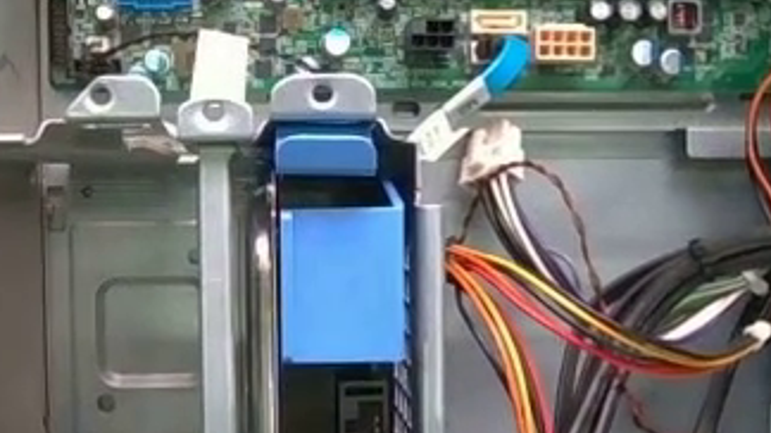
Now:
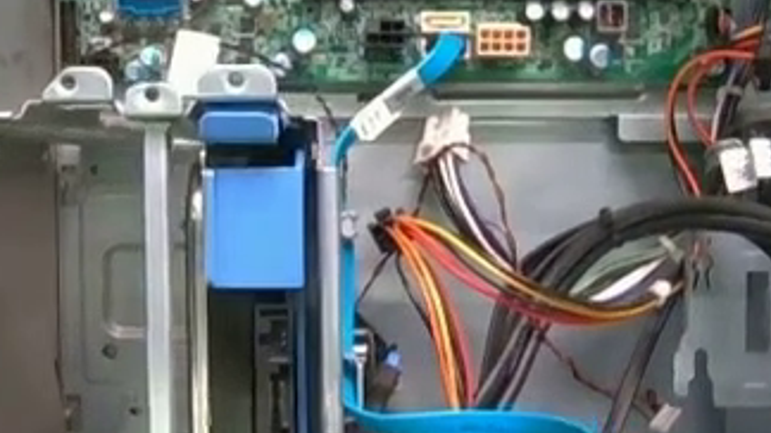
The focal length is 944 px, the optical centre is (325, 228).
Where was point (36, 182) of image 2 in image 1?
[23, 208]
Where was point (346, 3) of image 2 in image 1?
[386, 0]
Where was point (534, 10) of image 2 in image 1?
[600, 9]
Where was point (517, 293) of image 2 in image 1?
[608, 340]
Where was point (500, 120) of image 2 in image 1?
[552, 133]
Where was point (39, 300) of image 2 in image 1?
[26, 349]
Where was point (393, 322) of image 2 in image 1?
hidden
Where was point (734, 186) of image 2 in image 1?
out of view
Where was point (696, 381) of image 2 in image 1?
out of view
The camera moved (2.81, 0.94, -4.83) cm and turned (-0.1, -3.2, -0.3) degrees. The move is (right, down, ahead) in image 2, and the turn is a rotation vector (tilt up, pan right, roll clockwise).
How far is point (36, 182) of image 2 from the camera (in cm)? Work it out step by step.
Match in image 1: (23, 208)
Lens distortion: small
With the camera's turn undone = (23, 208) rotated by (0.1, 3.2, 0.3) degrees = (80, 205)
Parallax in x = 80 − 36 = 44 px
Pixels from centre = 80 − 325 = -245 px
Depth = (focal length × move right − pixels from centre × move ahead) ÷ parallax = (944 × 2.81 − (-245) × (-4.83)) ÷ 44 = (2652.64 − 1183.35) ÷ 44 = 1469.29 ÷ 44 = 33.4 cm
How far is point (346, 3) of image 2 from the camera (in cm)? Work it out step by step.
Match in image 1: (386, 0)
Lens distortion: small
With the camera's turn undone = (386, 0) rotated by (0.1, 3.2, 0.3) degrees = (440, -2)
Parallax in x = 440 − 346 = 94 px
Pixels from centre = 440 − 325 = 115 px
Depth = (focal length × move right − pixels from centre × move ahead) ÷ parallax = (944 × 2.81 − 115 × (-4.83)) ÷ 94 = (2652.64 − (-555.45)) ÷ 94 = 3208.09 ÷ 94 = 34.1 cm
